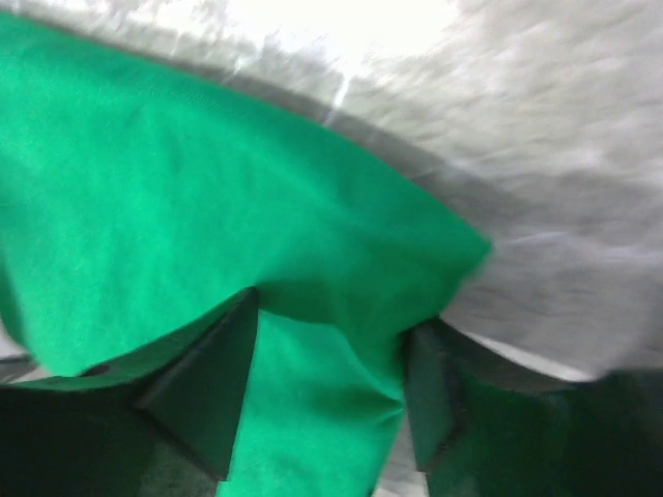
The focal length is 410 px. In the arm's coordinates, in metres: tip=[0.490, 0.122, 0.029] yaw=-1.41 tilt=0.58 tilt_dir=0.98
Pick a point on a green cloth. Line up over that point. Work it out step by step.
Green cloth: pixel (162, 192)
Where the gripper would land: (325, 296)
Gap right in the image ≈ -0.061 m
Gap up in the image ≈ 0.035 m
Image right, in the arm's axes = (cos(yaw), sin(yaw)) = (cos(-1.41), sin(-1.41)) = (0.160, -0.987)
Image up, in the arm's axes = (-sin(yaw), cos(yaw)) = (0.987, 0.160)
Move = gap right × image right + gap up × image up = -0.061 × (0.160, -0.987) + 0.035 × (0.987, 0.160) = (0.025, 0.066) m
Target = tip + move = (0.490, 0.122) + (0.025, 0.066) = (0.515, 0.188) m
Length of the move = √(0.025² + 0.066²) = 0.071 m
Lined up to begin with (within 0.02 m)? 0.071 ≥ 0.02, so no
